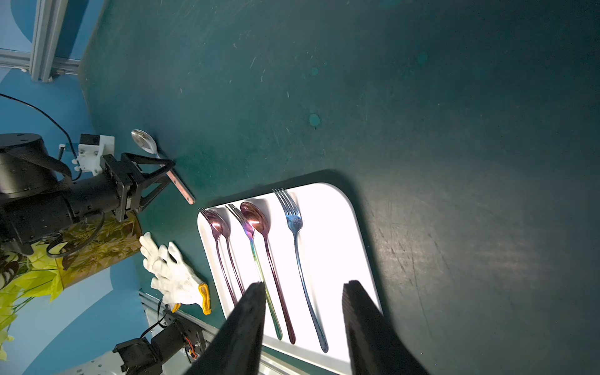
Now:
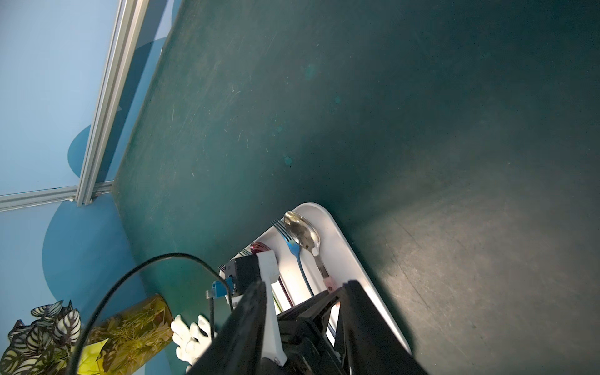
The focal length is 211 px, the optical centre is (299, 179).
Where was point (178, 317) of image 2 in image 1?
[148, 234]
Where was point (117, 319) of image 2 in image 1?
[81, 222]
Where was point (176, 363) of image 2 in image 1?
[142, 270]
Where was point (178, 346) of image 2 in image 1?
[145, 258]
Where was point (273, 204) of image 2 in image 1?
[279, 166]
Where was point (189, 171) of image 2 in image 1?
[177, 84]
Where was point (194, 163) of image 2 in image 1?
[185, 76]
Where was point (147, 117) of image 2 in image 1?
out of view
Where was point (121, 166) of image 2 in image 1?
[89, 45]
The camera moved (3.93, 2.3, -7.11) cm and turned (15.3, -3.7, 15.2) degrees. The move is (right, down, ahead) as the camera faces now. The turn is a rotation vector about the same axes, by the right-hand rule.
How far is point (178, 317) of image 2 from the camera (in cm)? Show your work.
Match in image 1: (148, 234)
Lens distortion: small, but non-square pixels can throw off triangulation
Estimated depth ≈ 59.1 cm
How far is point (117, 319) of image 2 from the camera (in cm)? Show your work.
Match in image 1: (81, 222)
Lens distortion: small, but non-square pixels can throw off triangulation
Estimated depth ≈ 56.7 cm
